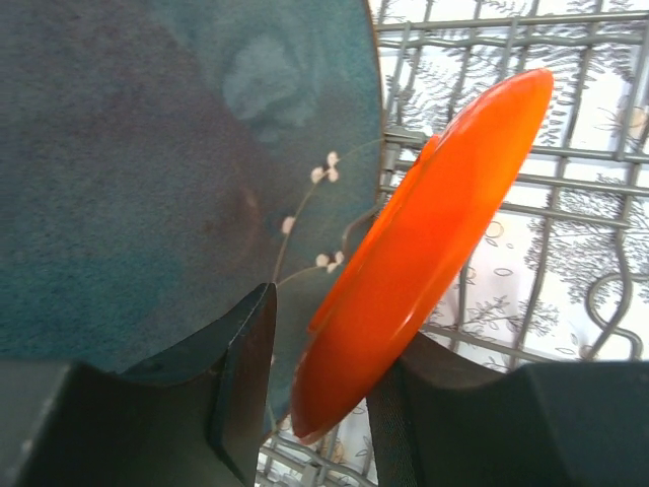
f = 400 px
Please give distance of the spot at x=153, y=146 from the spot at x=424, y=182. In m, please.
I'd say 0.080 m.
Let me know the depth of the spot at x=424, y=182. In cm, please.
Around 8.9 cm.
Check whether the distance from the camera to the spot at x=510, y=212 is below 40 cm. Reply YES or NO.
YES
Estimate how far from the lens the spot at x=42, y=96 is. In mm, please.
It's 87 mm away.
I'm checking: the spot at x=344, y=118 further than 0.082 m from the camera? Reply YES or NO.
YES
